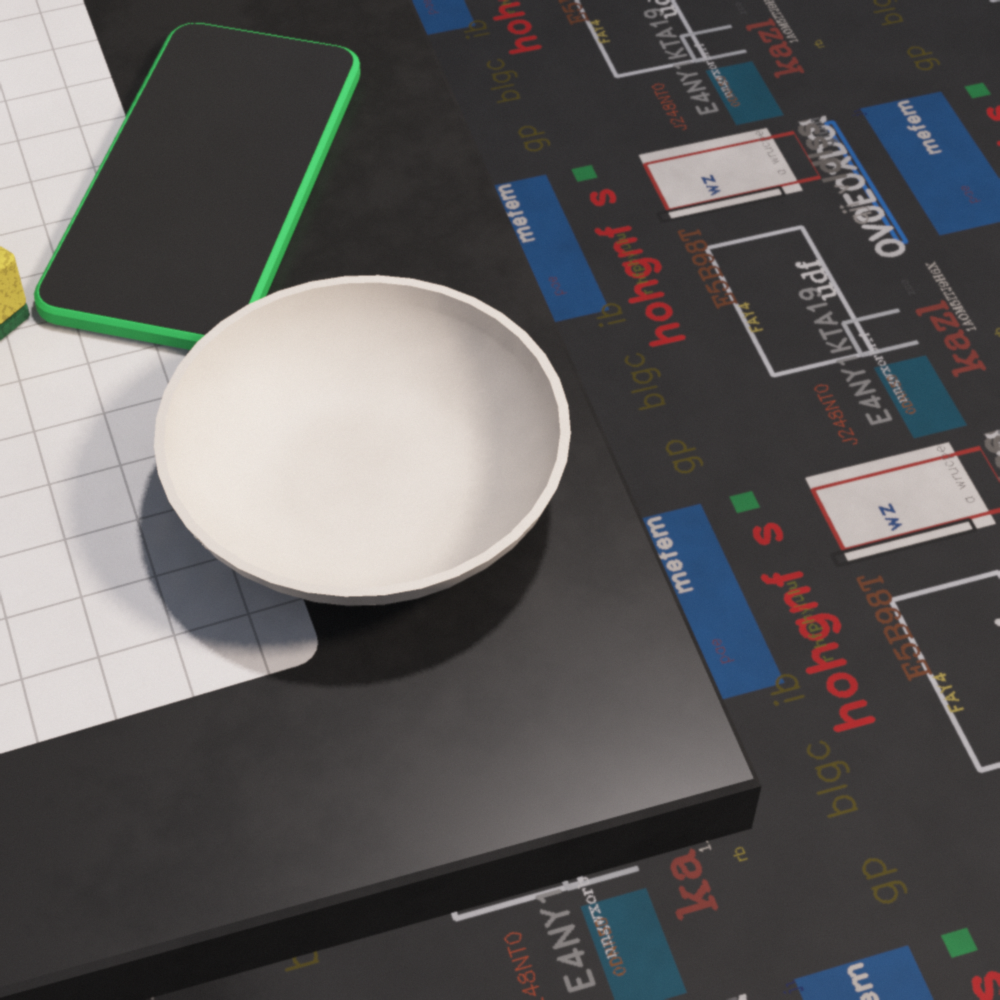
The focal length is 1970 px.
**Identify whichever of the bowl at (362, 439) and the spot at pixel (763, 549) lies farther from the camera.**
spot at pixel (763, 549)

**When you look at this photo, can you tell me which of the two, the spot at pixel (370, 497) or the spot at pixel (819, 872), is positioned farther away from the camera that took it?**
spot at pixel (819, 872)

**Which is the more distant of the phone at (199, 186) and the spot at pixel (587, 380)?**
spot at pixel (587, 380)

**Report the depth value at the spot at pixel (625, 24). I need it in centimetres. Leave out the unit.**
191.8

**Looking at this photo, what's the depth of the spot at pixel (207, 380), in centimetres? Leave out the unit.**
62.5

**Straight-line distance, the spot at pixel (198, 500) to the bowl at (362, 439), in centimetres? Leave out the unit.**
6.1

